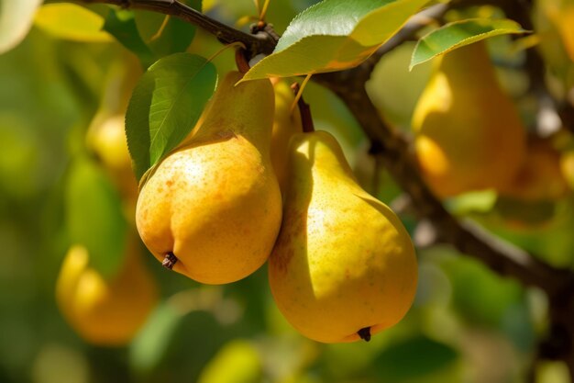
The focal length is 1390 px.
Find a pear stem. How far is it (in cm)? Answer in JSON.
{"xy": [303, 110], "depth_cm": 68.8}
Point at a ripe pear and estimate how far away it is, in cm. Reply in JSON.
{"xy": [338, 249], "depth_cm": 59.7}
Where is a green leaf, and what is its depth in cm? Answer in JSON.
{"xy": [167, 107], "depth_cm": 62.2}
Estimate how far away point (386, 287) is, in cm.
59.6
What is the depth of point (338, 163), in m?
0.664
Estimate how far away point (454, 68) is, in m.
0.805
